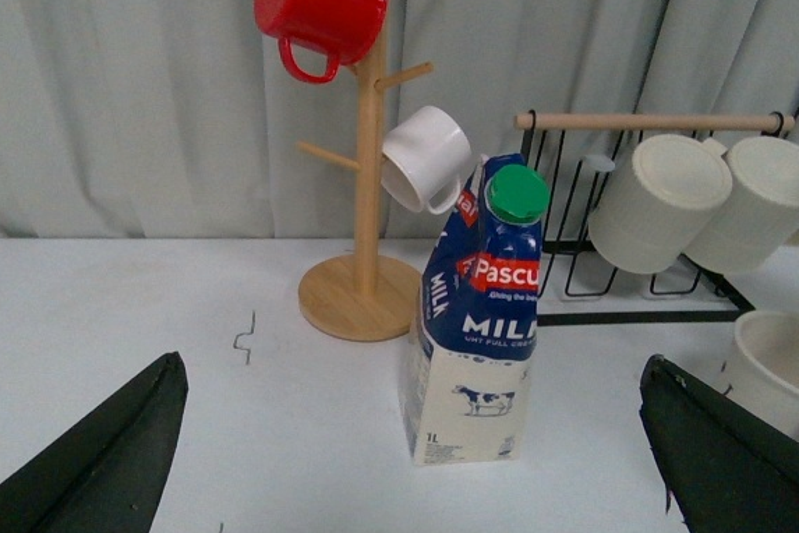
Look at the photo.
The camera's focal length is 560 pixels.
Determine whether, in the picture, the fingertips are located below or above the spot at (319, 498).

Above.

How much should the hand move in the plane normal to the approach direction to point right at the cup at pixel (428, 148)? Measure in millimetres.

Right by 55 millimetres; down by 96 millimetres.

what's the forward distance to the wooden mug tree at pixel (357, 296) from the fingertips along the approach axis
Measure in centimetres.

Around 35 centimetres.

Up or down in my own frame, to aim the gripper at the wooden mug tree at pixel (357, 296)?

Down.

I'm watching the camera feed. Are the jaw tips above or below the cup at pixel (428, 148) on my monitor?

Below.

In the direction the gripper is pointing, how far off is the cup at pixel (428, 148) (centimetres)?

Around 36 centimetres.

